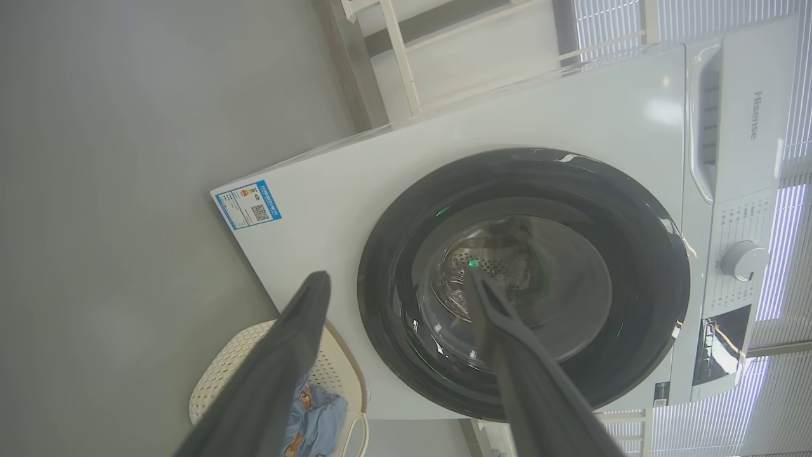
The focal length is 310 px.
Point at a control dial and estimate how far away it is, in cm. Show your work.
Position in the image: (743, 260)
Endpoints: (737, 280), (751, 240)
Span in the image = sqrt((751 - 737)**2 + (280 - 240)**2) = 42 px
True span ~ 5.8 cm
Distance = focal length * true span / span in the image = 310 * 5.8 / 42 = 42.8 cm
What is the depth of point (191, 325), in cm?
47.0
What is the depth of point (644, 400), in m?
0.534
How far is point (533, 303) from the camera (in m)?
0.509
